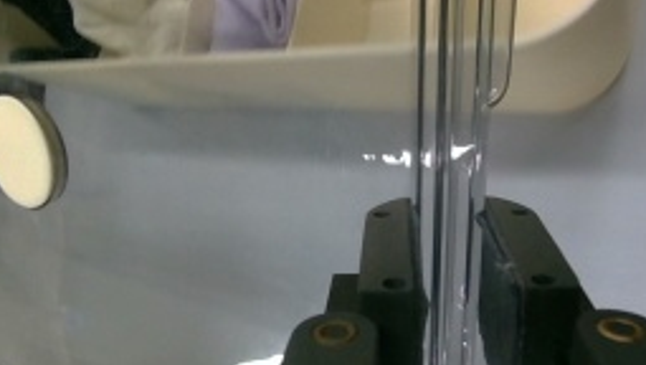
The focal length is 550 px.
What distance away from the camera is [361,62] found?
17.0 cm

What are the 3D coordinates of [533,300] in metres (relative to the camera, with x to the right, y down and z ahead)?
(0.029, 0.016, 0.071)

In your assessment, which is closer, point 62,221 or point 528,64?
point 528,64

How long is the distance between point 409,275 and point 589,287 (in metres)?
0.13

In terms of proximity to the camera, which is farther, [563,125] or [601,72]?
[563,125]

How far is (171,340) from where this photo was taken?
0.29 metres

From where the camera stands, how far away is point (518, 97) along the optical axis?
178mm

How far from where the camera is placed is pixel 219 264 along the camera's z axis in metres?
0.28

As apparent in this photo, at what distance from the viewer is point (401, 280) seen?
7.8cm

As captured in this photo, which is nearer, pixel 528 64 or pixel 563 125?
pixel 528 64

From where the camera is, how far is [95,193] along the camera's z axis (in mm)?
336

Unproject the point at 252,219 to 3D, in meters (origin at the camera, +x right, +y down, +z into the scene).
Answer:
(-0.032, 0.018, 0.269)

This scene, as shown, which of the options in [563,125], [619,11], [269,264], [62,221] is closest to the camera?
[619,11]

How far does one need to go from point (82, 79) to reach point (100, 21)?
27 mm

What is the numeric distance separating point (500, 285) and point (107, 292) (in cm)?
29.1

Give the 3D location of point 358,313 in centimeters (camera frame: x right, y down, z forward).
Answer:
(0.5, 1.9, 7.7)

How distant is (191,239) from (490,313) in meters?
0.23

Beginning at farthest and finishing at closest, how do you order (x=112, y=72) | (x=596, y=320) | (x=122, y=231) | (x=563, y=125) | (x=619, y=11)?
(x=122, y=231), (x=112, y=72), (x=563, y=125), (x=619, y=11), (x=596, y=320)

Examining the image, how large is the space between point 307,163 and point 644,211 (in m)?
0.14

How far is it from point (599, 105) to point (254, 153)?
0.509 ft

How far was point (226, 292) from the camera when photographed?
0.28 meters

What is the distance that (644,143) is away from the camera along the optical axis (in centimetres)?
17.4

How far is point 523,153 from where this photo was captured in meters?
0.20
